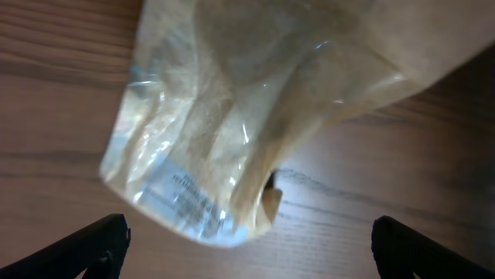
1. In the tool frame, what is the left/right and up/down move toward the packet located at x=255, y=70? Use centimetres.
0.4 right and 4.7 up
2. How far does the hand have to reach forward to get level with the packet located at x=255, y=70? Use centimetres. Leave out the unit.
6.2
